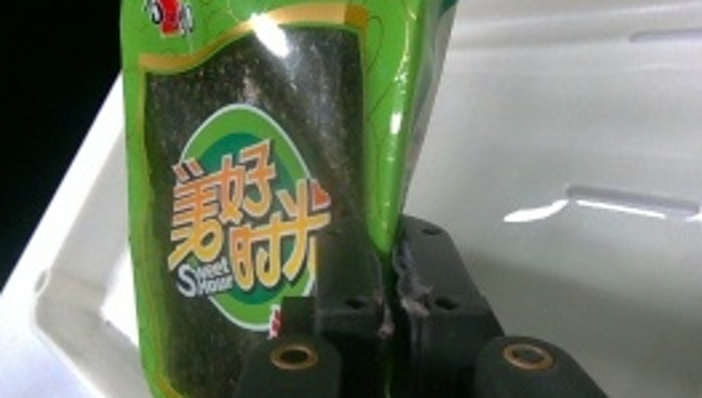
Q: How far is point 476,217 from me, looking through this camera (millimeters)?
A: Roughly 198 mm
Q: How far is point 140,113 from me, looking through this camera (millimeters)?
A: Roughly 160 mm
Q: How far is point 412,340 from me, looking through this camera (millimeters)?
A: Roughly 76 mm
